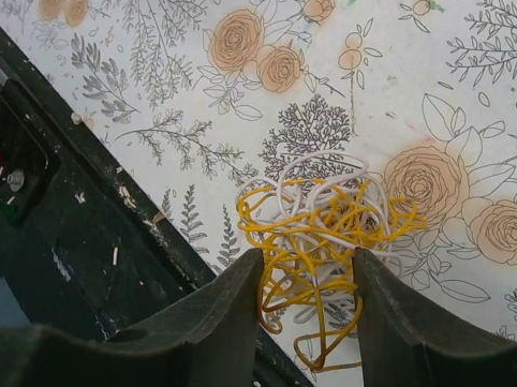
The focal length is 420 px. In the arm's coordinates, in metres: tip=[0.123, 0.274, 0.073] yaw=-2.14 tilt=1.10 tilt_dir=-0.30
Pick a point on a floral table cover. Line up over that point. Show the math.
Floral table cover: at (484, 69)
Going straight down, the gripper lands at: (327, 260)
Offset right in the picture ≈ 0.058 m
Offset up in the picture ≈ 0.085 m
Picture right, in the arm's axes = (cos(yaw), sin(yaw)) = (cos(-2.14), sin(-2.14)) = (-0.539, -0.842)
Picture up, in the arm's axes = (-sin(yaw), cos(yaw)) = (0.842, -0.539)
Move = offset right * picture right + offset up * picture up = 0.058 * (-0.539, -0.842) + 0.085 * (0.842, -0.539) = (0.040, -0.095) m
Goal = tip + move = (0.123, 0.274) + (0.040, -0.095) = (0.163, 0.179) m
Distance to move = sqrt(0.040^2 + (-0.095)^2) = 0.103 m
Lined up before moving (within 0.02 m)? 0.103 >= 0.02, so no
